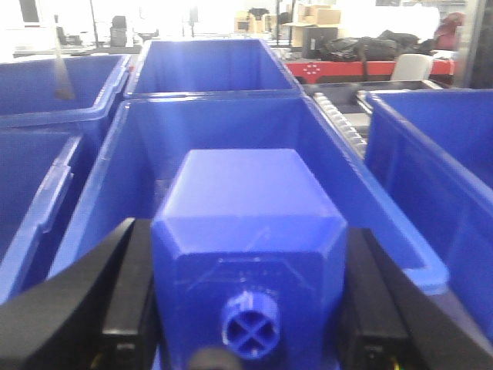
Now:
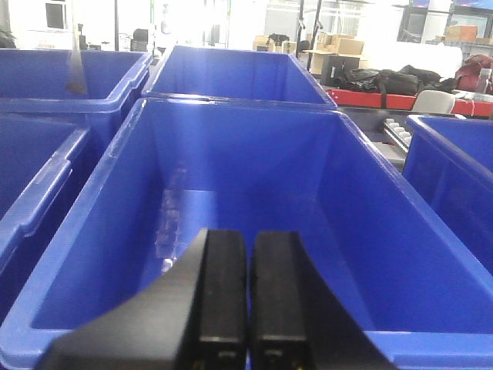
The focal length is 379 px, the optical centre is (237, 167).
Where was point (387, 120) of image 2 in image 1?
[360, 92]
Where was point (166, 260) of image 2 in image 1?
hidden
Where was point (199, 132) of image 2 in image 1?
[180, 126]
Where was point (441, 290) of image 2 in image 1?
hidden
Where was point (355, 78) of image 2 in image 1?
[335, 48]
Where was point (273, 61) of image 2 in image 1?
[246, 48]
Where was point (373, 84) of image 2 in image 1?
[353, 53]
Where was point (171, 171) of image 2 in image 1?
[160, 163]
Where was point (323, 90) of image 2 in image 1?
[291, 74]
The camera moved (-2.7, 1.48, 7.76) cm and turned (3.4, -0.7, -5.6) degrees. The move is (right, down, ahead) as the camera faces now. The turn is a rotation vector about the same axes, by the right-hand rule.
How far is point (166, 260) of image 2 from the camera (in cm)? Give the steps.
Match in image 1: hidden, so can't triangulate
Estimated depth ≈ 52.3 cm
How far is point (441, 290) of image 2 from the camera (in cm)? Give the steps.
Match in image 1: hidden, so can't triangulate
Estimated depth ≈ 34.6 cm
